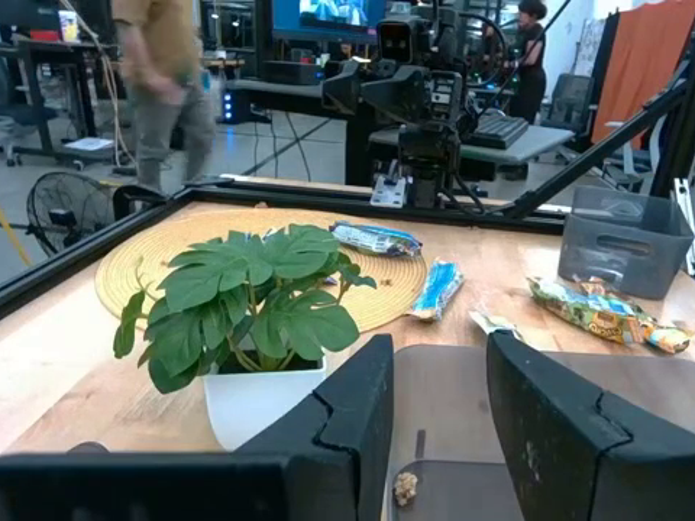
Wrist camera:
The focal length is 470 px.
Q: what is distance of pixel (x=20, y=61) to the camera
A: 3.7 m
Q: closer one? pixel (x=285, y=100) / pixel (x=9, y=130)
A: pixel (x=285, y=100)
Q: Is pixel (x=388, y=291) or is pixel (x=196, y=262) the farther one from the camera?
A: pixel (x=388, y=291)
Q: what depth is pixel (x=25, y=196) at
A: 3.4 m
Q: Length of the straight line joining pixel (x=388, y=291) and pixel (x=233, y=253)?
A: 0.3 m
